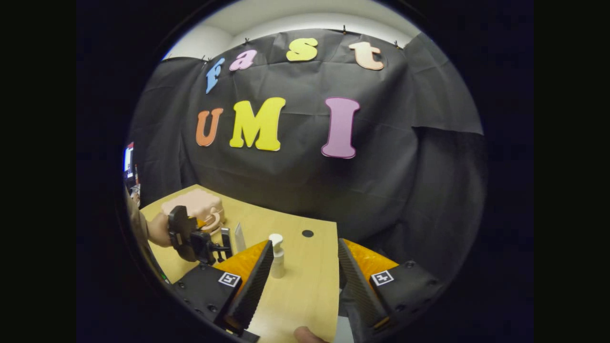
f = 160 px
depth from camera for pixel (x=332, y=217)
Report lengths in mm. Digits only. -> 827
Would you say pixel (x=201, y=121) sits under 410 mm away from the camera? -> No.
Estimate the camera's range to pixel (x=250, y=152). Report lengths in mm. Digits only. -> 818
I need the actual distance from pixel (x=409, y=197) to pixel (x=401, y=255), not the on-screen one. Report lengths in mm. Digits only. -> 389
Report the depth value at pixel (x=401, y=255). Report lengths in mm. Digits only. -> 686
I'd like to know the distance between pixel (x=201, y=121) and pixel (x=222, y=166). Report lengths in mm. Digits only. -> 460
